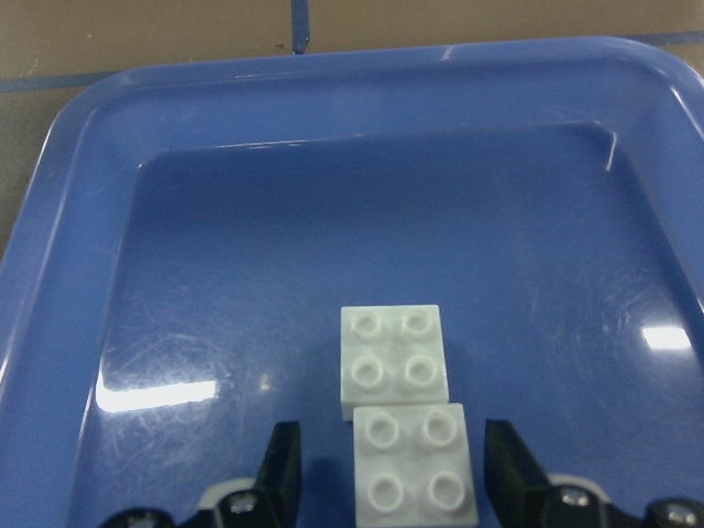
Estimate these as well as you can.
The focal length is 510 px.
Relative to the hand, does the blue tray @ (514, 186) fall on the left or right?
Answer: My answer: right.
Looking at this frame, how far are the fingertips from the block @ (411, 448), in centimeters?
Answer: 2.1 cm.
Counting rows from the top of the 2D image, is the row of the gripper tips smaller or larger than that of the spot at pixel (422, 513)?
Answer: The row number is smaller for the gripper tips.
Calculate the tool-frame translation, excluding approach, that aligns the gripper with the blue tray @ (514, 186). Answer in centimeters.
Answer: You'd move 5.6 cm right and 8.4 cm up.
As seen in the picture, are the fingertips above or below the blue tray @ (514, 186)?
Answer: The fingertips appear below the blue tray @ (514, 186) in the picture.
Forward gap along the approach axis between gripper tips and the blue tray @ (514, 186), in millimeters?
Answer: 68 mm more.
